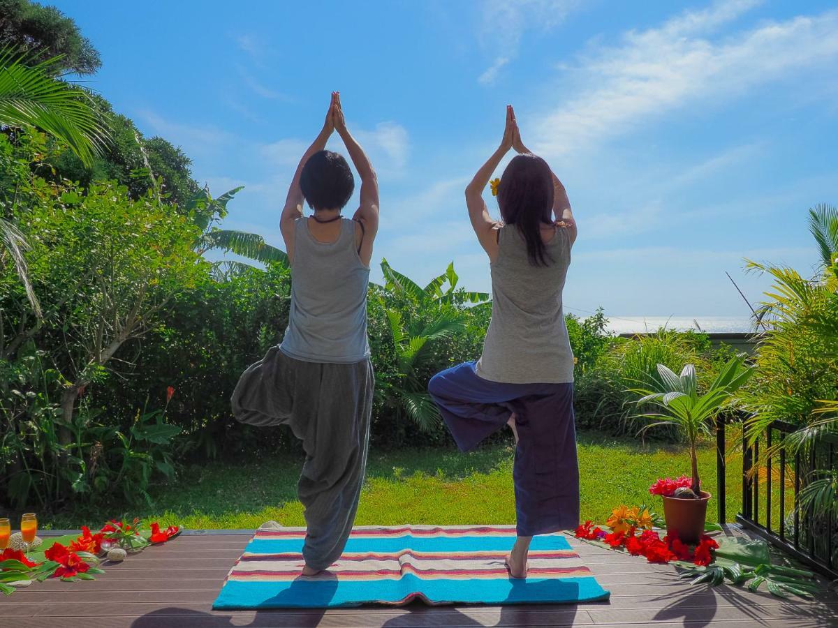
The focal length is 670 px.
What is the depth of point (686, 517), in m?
3.471
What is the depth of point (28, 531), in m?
3.445
